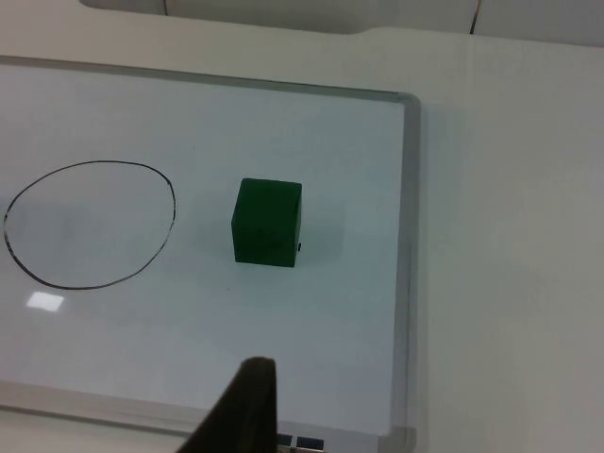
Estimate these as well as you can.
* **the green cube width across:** 5.1cm
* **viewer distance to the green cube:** 43.0cm
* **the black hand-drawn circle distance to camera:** 54.7cm
